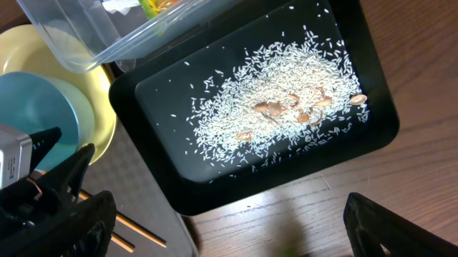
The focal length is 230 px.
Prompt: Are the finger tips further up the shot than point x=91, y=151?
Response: No.

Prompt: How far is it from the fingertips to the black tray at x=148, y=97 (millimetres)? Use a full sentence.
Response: From the fingertips, the distance to the black tray at x=148, y=97 comes to 233 millimetres.

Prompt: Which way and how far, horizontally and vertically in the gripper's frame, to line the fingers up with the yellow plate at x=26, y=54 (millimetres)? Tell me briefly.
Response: You'd move 257 millimetres left and 34 millimetres up.

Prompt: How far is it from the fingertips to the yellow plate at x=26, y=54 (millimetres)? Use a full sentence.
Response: From the fingertips, the distance to the yellow plate at x=26, y=54 comes to 348 millimetres.

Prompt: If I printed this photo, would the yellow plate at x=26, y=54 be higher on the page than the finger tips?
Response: Yes.

